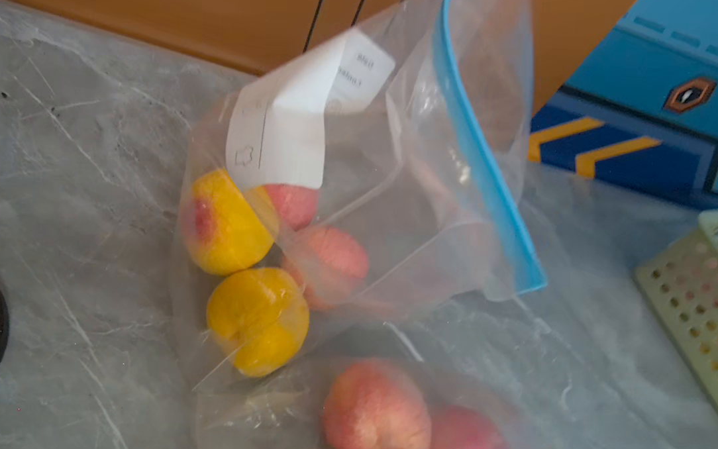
From where this photo was taken, how far away is the spot at pixel (336, 120)?
(1) 11.5 centimetres
(2) 21.8 centimetres
Answer: (2)
Give me the depth of the spot at pixel (185, 7).
(1) 43.3 centimetres
(2) 5.8 centimetres
(3) 22.2 centimetres
(4) 11.3 centimetres
Answer: (1)
Measured from the camera, is the spot at pixel (85, 62) farther than the spot at pixel (713, 56)?
(1) No
(2) Yes
Answer: (1)
